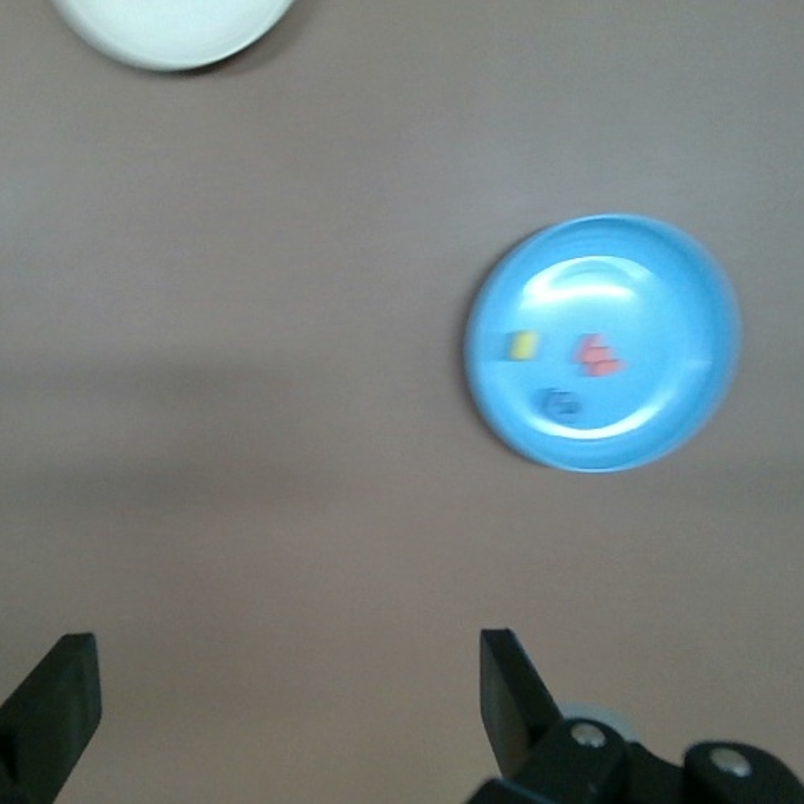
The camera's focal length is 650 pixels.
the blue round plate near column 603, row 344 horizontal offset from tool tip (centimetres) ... 22.7 to the right
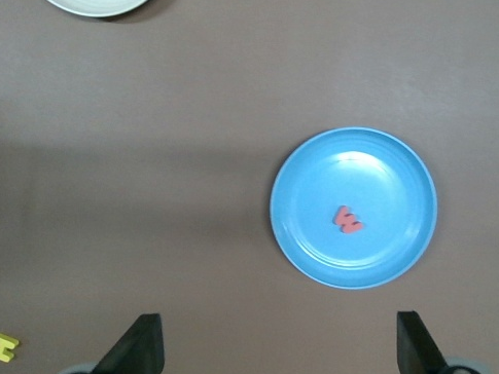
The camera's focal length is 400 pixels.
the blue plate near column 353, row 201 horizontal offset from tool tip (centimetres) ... 7.1 to the right
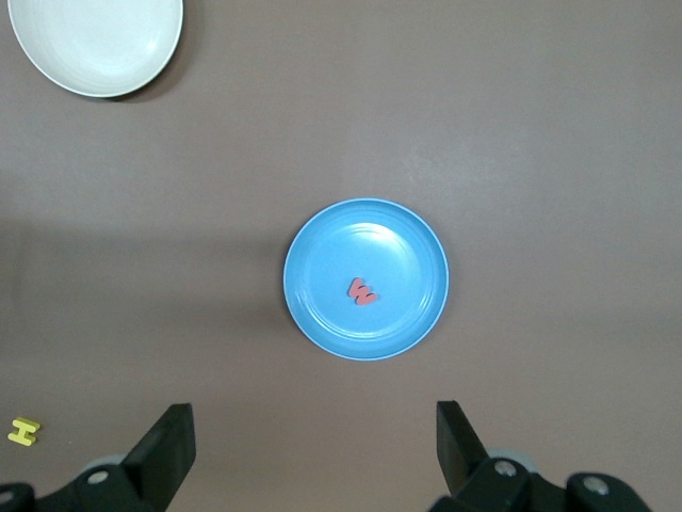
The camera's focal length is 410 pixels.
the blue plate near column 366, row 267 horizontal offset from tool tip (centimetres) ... 4.2 to the right
